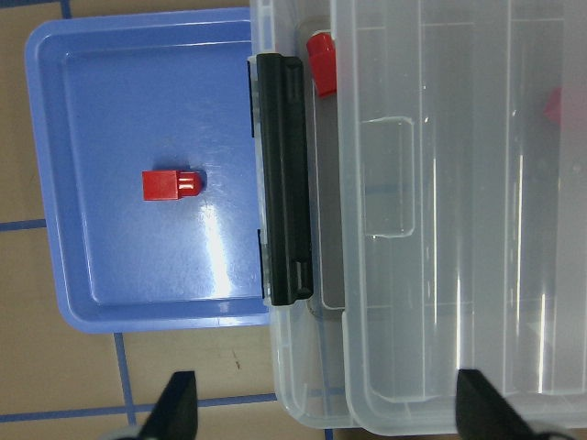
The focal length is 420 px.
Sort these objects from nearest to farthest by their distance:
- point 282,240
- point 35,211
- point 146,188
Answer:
point 282,240 → point 146,188 → point 35,211

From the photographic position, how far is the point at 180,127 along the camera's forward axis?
470mm

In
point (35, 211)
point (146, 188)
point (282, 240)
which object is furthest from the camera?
point (35, 211)

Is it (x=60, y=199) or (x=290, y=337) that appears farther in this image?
(x=60, y=199)

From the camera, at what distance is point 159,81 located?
0.463 meters

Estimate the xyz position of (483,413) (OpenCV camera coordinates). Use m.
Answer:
(0.055, 0.057, 0.124)

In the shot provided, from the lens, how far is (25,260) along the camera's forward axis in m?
0.495

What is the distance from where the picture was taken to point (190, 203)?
0.482 m

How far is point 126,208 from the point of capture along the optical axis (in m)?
0.483

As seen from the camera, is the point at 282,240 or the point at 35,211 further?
the point at 35,211

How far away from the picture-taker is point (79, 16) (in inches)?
18.08

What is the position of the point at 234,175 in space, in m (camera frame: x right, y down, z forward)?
(-0.071, -0.050, 0.477)

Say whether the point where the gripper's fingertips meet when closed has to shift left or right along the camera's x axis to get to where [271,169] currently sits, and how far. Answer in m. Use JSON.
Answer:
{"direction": "left", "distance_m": 0.030}

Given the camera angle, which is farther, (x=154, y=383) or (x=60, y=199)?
(x=154, y=383)

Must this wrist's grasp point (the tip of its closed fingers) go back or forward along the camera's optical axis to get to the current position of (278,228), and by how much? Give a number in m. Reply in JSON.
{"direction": "forward", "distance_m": 0.148}

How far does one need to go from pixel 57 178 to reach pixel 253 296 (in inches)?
9.93

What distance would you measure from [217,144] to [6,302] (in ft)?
1.037

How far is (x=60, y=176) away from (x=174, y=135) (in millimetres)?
132

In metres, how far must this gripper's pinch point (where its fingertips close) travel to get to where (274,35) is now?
0.232

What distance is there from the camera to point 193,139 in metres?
0.472

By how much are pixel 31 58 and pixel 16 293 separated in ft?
0.883

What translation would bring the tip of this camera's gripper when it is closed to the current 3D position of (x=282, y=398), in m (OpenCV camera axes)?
(-0.023, 0.080, 0.169)

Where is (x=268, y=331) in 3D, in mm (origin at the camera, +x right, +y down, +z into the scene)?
(-34, 132, 502)

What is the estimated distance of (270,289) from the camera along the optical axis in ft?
1.048

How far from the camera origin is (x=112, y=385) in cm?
51.4

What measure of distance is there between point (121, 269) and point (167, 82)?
0.722 feet

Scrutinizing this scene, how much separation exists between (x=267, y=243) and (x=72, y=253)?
282 mm
